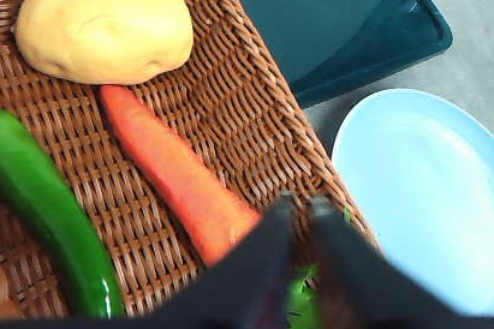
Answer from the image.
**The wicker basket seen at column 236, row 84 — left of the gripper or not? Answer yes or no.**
yes

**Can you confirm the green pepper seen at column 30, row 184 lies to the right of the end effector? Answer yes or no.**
no

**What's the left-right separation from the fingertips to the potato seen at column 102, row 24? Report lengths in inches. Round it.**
The lateral move that lines the hand up with the potato seen at column 102, row 24 is 4 inches left.

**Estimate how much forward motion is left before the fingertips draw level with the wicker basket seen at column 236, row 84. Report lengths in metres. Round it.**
The forward distance from the fingertips along the approach axis to the wicker basket seen at column 236, row 84 is 0.20 metres.

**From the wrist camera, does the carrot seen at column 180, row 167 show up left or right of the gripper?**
To grasp the carrot seen at column 180, row 167, the jaws have to slide left.

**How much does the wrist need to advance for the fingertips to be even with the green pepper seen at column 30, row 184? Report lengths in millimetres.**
Looking down the gripper's axis, the fingertips are behind the green pepper seen at column 30, row 184 by 106 millimetres.

